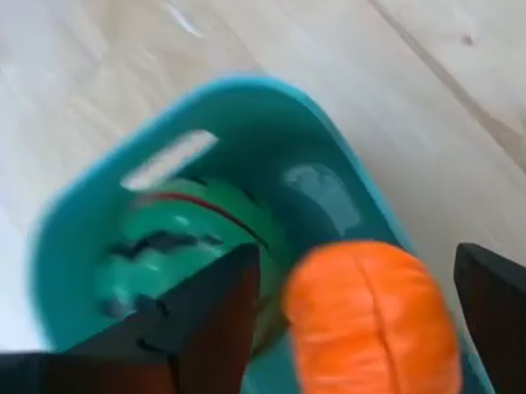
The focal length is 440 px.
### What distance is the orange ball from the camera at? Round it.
0.09 m.

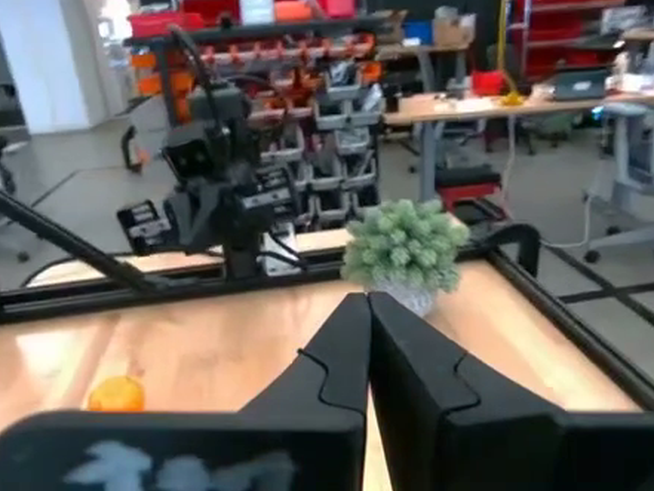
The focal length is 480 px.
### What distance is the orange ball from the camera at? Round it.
0.45 m.

